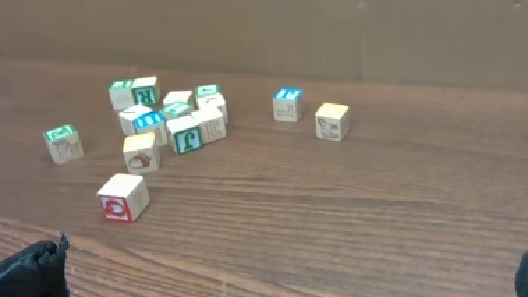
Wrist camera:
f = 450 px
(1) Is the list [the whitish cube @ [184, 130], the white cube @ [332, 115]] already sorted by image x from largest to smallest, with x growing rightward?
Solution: no
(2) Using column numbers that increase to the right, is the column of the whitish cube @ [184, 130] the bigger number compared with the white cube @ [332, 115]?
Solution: no
